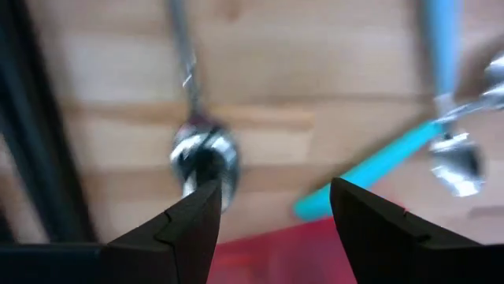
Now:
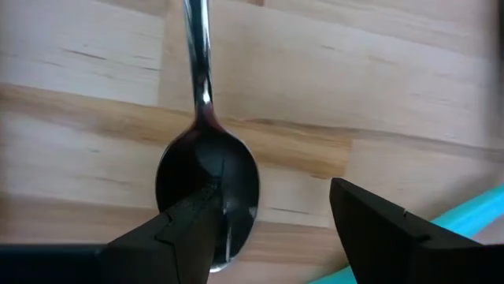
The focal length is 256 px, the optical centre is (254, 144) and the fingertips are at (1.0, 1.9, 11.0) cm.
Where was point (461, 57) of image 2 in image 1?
[392, 37]
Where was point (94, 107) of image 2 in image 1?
[136, 109]
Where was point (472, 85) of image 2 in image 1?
[402, 51]
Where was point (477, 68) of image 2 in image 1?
[404, 40]
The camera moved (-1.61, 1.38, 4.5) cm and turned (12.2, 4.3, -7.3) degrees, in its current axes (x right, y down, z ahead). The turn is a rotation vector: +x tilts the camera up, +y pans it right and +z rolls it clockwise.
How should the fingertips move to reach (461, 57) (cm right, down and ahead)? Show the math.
Same point in image 1: (392, 37)
Lens distortion: small
Corrected for the turn = (392, 37) rotated by (-12.2, -4.3, 7.3) degrees = (369, 114)
Shift in x = 369 - 461 = -92 px
Pixels from centre = 369 - 254 = 115 px
Depth = (focal length * move right - pixels from centre * move ahead) / shift = (256 * (-1.61) - 115 * 4.5) / (-92) = (-412.16 - 517.5) / (-92) = -929.66 / (-92) = 10.1 cm
Right of the camera = (x - centre x) * depth / focal length = (461 - 254) * 10.1 / 256 = 8.2 cm
Down from the camera = (y - centre y) * depth / focal length = (57 - 144) * 10.1 / 256 = -3.4 cm
Offset = (right, down, depth) - fingertips = (8.2, -3.4, 10.1) - (1.0, 1.9, 11.0) = (7.2, -5.3, -0.9) cm
Between the fingers? no
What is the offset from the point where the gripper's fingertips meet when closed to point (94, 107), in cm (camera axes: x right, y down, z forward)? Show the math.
Same point in image 1: (136, 109)
Lens distortion: small
Corrected for the turn = (136, 109) rotated by (-12.2, -4.3, 7.3) degrees = (116, 147)
Shift in y = 147 - 107 = 40 px
Pixels from centre = 147 - 144 = 3 px
Depth = (focal length * move down - pixels from centre * move ahead) / shift = (256 * 1.38 - 3 * 4.5) / 40 = (353.28 - 13.5) / 40 = 339.78 / 40 = 8.5 cm
Right of the camera = (x - centre x) * depth / focal length = (94 - 254) * 8.5 / 256 = -5.3 cm
Down from the camera = (y - centre y) * depth / focal length = (107 - 144) * 8.5 / 256 = -1.2 cm
Offset = (right, down, depth) - fingertips = (-5.3, -1.2, 8.5) - (1.0, 1.9, 11.0) = (-6.3, -3.1, -2.5) cm
Between the fingers? no
